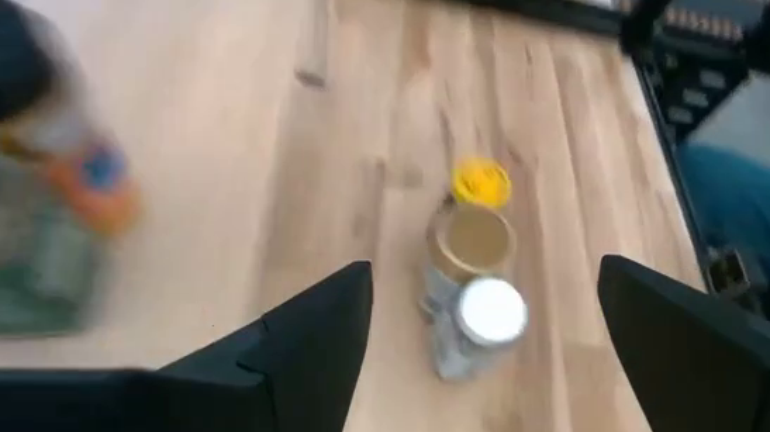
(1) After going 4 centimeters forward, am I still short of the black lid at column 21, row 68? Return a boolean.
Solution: true
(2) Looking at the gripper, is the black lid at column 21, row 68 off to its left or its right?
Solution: Hmm, left.
